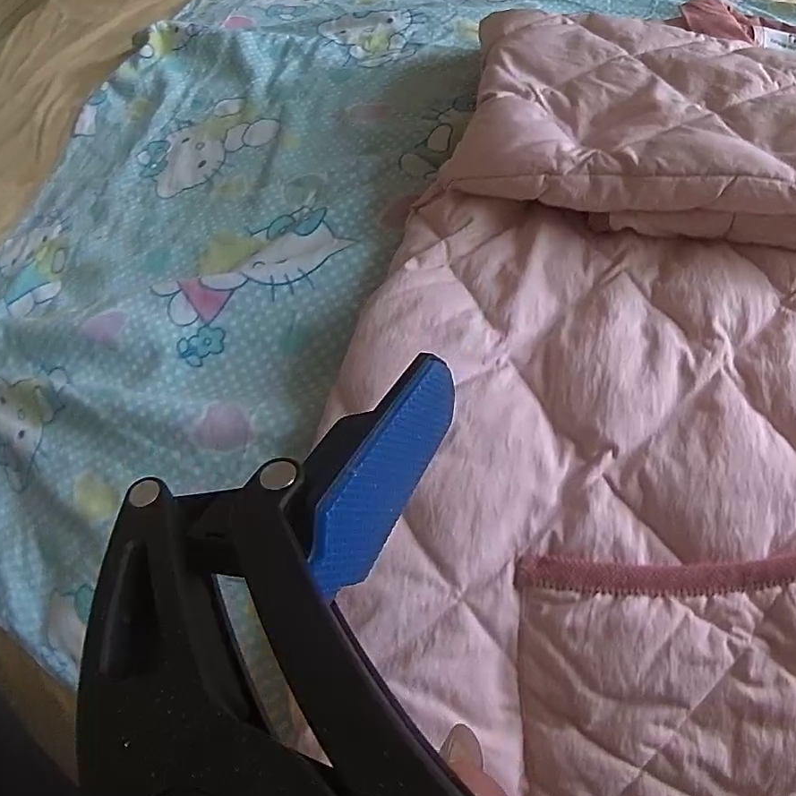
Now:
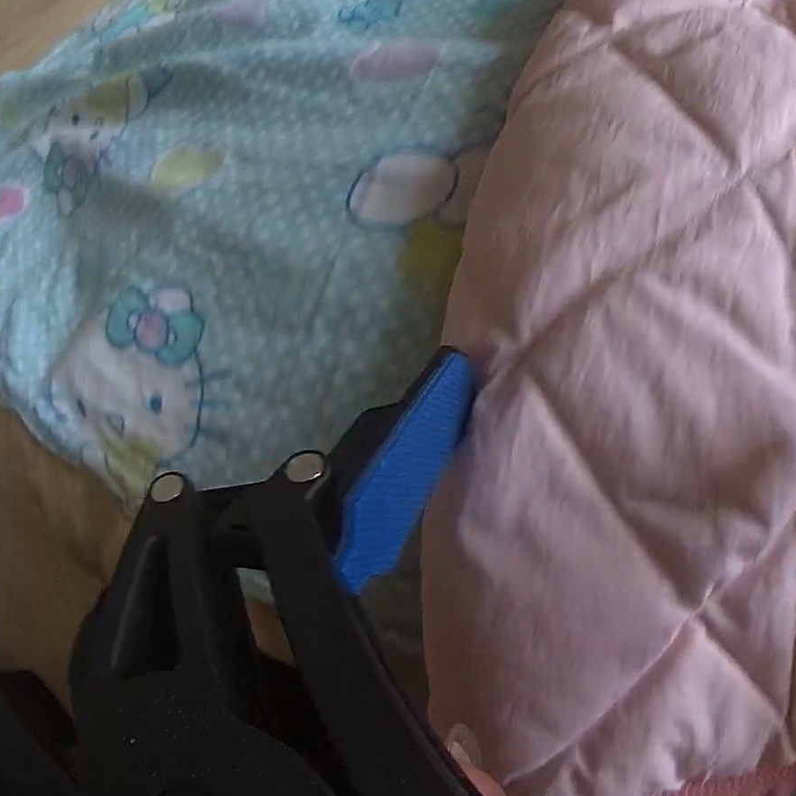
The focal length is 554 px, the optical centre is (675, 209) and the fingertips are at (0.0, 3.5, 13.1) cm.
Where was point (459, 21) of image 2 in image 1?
[272, 358]
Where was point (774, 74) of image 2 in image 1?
[495, 489]
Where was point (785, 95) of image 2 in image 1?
[505, 509]
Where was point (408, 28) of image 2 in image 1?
[232, 365]
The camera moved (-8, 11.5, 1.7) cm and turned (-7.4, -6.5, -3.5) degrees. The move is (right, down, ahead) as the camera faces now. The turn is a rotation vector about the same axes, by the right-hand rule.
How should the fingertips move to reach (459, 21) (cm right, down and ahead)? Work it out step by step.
Same point in image 1: (272, 358)
Lens distortion: too large to triangulate
Depth by eye ≈ 21.9 cm
Right of the camera ≈ -9.4 cm
Down from the camera ≈ -8.2 cm
Offset = (right, down, depth) - fingertips = (-9.4, -8.2, 21.9) - (0.0, 3.5, 13.1) = (-9.4, -11.7, 8.8) cm
Between the fingers? no
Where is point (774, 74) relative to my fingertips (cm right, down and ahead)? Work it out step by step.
Same point in image 1: (495, 489)
Lens distortion: too large to triangulate
Depth by eye ≈ 17.2 cm
Right of the camera ≈ 3.2 cm
Down from the camera ≈ -4.3 cm
Offset = (right, down, depth) - fingertips = (3.2, -4.3, 17.2) - (0.0, 3.5, 13.1) = (3.2, -7.8, 4.1) cm
Between the fingers? no
